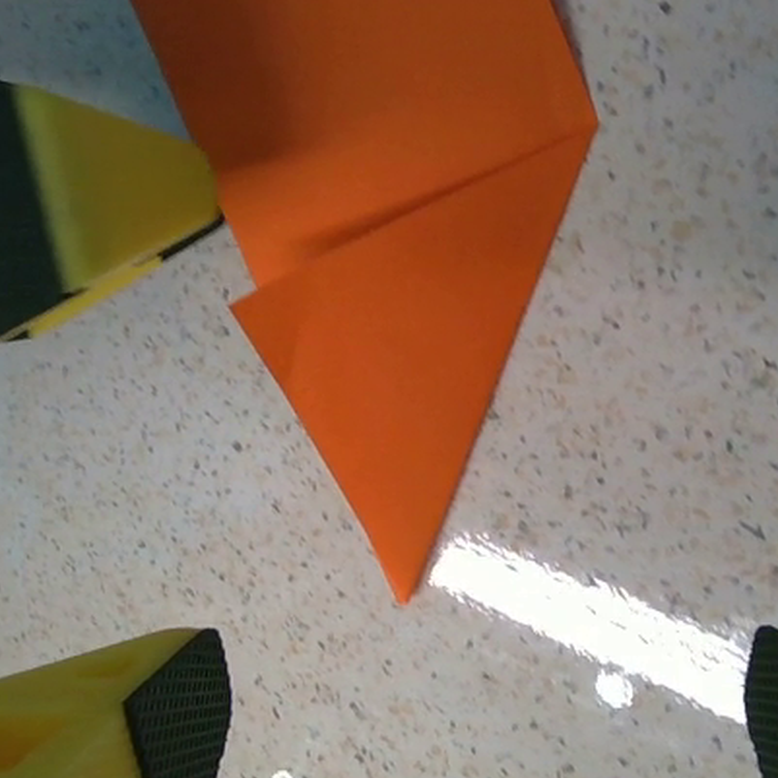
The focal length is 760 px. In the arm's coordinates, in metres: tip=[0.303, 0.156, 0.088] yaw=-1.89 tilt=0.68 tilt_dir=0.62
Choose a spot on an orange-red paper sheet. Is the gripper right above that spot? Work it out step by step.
Orange-red paper sheet: at (371, 74)
Where the gripper would land: (695, 519)
Offset right in the image ~ -0.078 m
Offset up in the image ~ 0.104 m
Image right, in the arm's axes = (cos(yaw), sin(yaw)) = (cos(-1.89), sin(-1.89)) = (-0.314, -0.949)
Image up, in the arm's axes = (-sin(yaw), cos(yaw)) = (0.949, -0.314)
Move = offset right * image right + offset up * image up = -0.078 * (-0.314, -0.949) + 0.104 * (0.949, -0.314) = (0.123, 0.041) m
New position = tip + move = (0.303, 0.156) + (0.123, 0.041) = (0.426, 0.197) m
Distance to move = sqrt(0.123**2 + 0.041**2) = 0.130 m
Lined up (within 0.02 m)? 0.130 >= 0.02, so no
